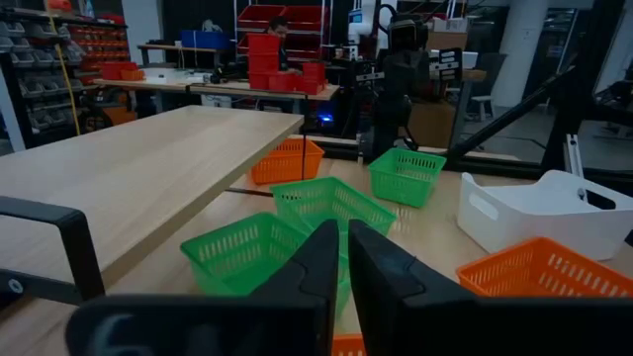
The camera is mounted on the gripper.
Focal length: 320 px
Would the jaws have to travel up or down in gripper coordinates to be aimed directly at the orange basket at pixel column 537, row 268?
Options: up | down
down
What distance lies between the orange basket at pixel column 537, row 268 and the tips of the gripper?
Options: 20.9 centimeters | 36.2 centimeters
36.2 centimeters
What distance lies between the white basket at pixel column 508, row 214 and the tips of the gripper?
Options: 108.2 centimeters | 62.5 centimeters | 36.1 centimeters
36.1 centimeters
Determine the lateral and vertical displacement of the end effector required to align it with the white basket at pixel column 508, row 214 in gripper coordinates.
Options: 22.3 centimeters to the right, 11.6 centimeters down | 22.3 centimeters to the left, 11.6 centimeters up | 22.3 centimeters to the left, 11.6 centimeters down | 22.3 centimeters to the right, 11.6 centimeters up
22.3 centimeters to the right, 11.6 centimeters down
